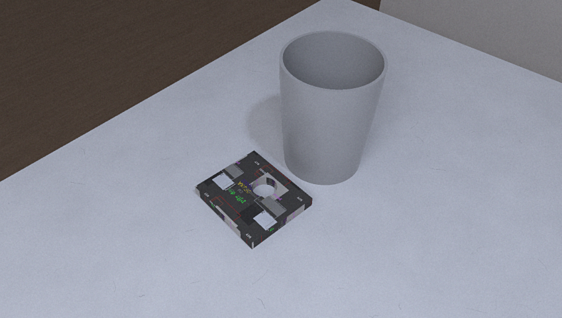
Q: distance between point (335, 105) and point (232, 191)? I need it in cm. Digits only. 11
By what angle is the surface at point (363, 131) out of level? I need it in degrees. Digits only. 86
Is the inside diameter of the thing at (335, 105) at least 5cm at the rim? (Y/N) Y
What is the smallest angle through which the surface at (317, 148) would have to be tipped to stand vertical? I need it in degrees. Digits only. 3
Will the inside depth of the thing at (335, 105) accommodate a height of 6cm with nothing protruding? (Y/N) Y
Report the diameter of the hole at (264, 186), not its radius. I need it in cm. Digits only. 2
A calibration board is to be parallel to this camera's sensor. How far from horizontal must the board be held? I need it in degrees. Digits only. 44
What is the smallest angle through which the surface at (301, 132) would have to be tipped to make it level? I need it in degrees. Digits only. 87
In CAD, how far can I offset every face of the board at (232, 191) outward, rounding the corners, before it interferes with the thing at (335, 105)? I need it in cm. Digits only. 1
